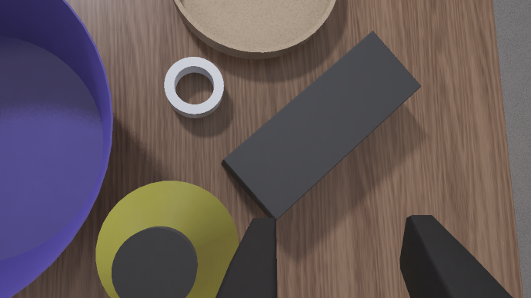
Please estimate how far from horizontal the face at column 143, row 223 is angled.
62 deg
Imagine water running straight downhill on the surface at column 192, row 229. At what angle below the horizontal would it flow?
62 deg
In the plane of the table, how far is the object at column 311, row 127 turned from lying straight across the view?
42 deg
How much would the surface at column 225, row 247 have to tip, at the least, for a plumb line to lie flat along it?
28 deg
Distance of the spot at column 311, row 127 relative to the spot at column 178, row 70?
11.7 centimetres
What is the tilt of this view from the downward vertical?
10 deg
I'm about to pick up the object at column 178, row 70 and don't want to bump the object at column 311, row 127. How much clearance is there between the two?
3.8 centimetres
